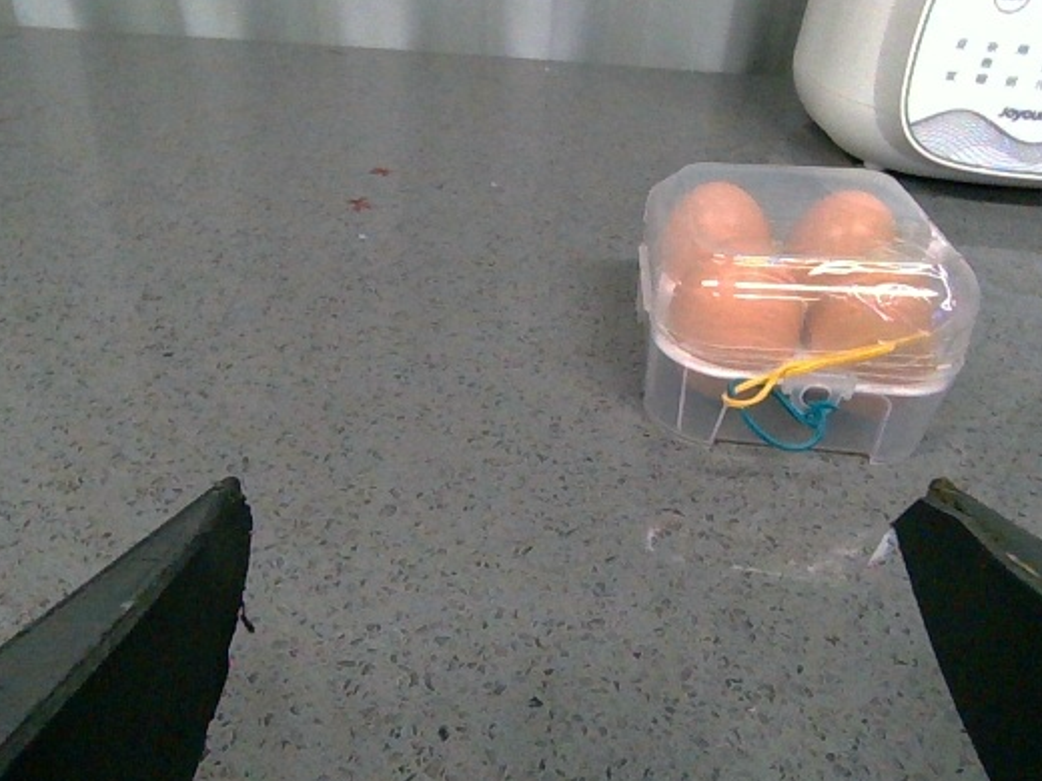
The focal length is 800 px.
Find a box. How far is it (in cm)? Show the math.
Location: (810, 307)
Endpoints: (639, 291), (972, 325)
Size in pixels = √((972 − 639)² + (325 − 291)²) = 335 px
Real size ≈ 10.3 cm
Distance = focal length × real size / size in pixels = 800 × 10.3 / 335 = 24.6 cm
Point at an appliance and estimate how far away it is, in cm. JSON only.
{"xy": [970, 49], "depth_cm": 41.6}
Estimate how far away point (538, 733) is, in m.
0.179
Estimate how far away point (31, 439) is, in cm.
25.2
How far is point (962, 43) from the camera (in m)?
0.416
